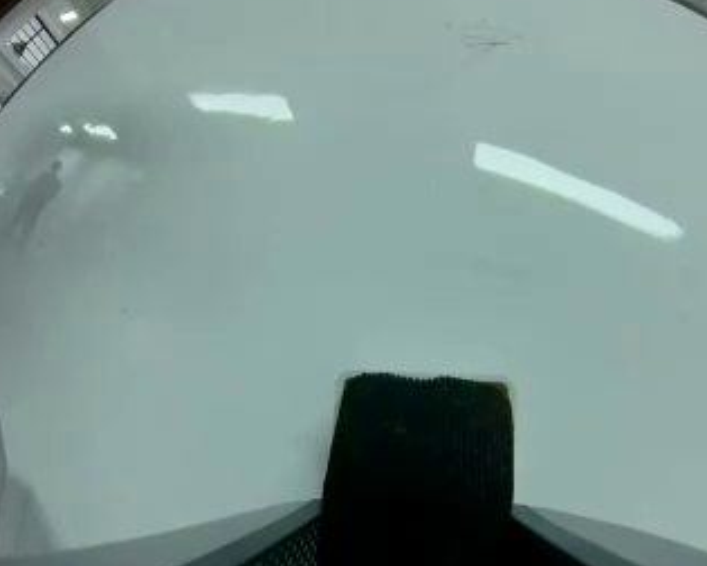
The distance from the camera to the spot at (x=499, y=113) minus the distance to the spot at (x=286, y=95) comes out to -36 millimetres.
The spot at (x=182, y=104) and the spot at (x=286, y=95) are 77 millimetres apart.
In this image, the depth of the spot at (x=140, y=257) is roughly 187 millimetres.
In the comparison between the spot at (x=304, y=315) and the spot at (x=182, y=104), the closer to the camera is the spot at (x=304, y=315).
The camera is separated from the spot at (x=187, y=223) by 186 millimetres.
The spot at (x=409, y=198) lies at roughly 164 millimetres from the camera.
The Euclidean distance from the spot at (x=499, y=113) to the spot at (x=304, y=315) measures 148 millimetres.
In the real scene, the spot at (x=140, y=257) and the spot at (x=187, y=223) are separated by 34 millimetres, point to point.
